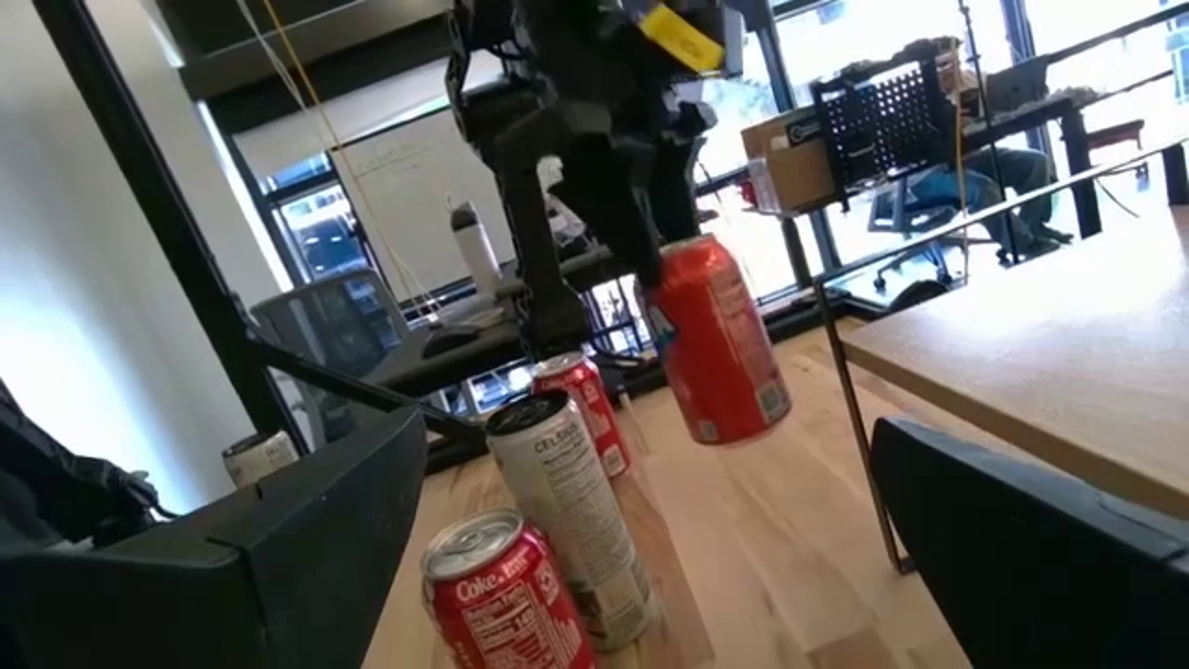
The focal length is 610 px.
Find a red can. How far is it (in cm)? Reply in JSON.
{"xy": [502, 610], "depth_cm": 28.1}
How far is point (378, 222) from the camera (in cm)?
341.6
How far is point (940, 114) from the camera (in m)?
2.311
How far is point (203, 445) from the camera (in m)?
3.101
